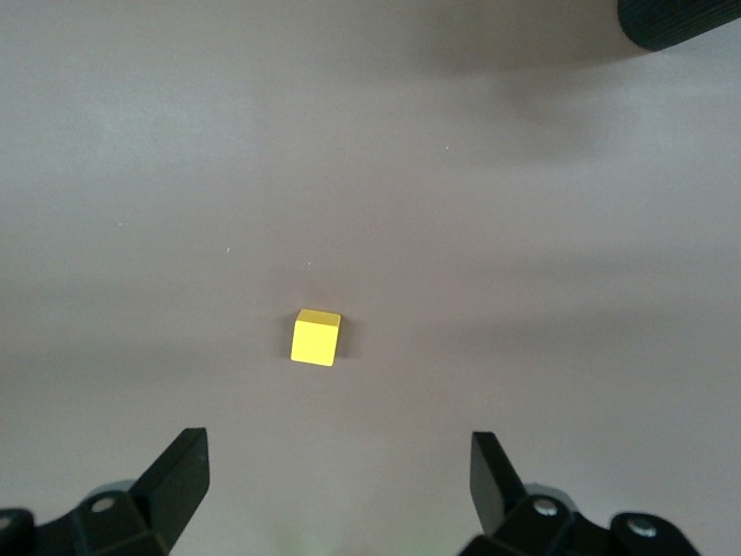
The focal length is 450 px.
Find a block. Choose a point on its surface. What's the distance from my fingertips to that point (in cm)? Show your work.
Where the fingertips would meet: pixel (343, 443), depth ≈ 16.4 cm
Block: pixel (317, 327), depth ≈ 50.2 cm
Ahead = object depth − fingertip depth = 50.2 − 16.4 = 33.8 cm
Right of the fingertips ≈ -5.1 cm
Down from the fingertips ≈ -0.7 cm
Total distance = √(ahead² + right² + down²) = √(33.8² + (-5.1)² + (-0.7)²) = 34.2 cm
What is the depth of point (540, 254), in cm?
53.9
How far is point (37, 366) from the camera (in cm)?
57.1
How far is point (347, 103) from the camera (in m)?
0.499
